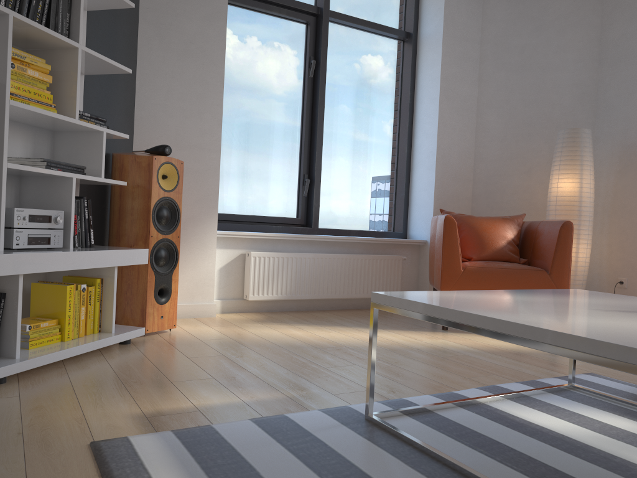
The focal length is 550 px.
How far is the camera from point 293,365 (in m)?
2.60

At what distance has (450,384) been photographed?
2413 mm

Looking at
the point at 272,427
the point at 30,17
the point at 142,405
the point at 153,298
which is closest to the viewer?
the point at 272,427

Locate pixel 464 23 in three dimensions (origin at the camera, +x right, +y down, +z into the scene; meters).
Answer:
(1.30, -1.91, 4.90)

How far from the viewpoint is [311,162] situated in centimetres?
465

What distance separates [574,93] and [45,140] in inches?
165

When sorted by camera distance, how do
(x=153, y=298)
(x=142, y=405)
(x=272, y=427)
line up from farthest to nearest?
(x=153, y=298)
(x=142, y=405)
(x=272, y=427)

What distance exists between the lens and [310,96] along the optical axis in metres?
4.63

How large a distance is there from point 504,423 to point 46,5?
8.25 feet

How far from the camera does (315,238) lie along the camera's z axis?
4.32m

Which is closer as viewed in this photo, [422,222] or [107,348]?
[107,348]

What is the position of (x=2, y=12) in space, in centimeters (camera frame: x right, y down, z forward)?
(-123, -88, 216)

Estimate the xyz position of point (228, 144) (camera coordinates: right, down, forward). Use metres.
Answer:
(-0.71, -0.74, 4.35)

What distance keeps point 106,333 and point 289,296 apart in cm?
167

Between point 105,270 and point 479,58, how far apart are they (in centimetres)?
382

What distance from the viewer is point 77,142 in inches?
110

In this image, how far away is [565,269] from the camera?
3.71 meters

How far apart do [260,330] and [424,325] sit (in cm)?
124

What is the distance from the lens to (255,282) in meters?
4.05

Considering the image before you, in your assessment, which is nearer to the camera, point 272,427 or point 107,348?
point 272,427

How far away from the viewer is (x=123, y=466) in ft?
4.65

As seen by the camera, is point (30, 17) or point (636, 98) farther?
point (636, 98)

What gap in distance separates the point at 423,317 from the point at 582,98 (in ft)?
13.1
